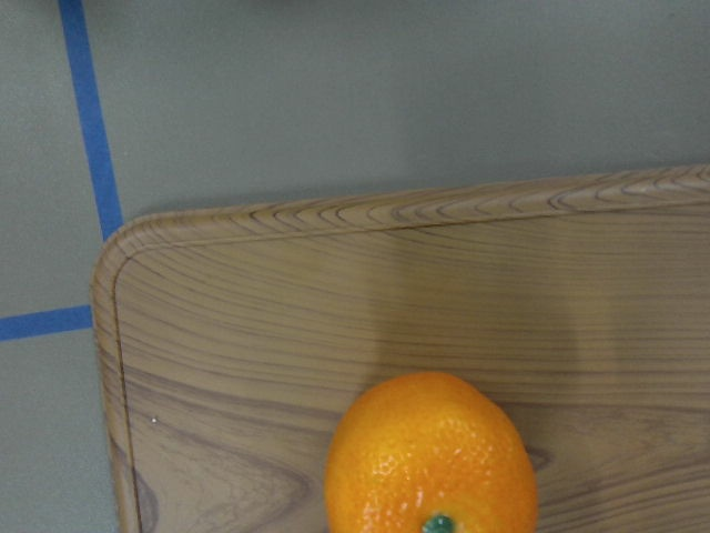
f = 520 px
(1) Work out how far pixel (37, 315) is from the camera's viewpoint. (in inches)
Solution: 8.7 inches
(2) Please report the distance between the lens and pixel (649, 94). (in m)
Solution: 0.203 metres
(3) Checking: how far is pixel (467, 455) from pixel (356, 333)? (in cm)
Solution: 6.7 centimetres
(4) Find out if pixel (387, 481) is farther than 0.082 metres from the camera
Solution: Yes
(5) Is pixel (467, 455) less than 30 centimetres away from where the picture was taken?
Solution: Yes
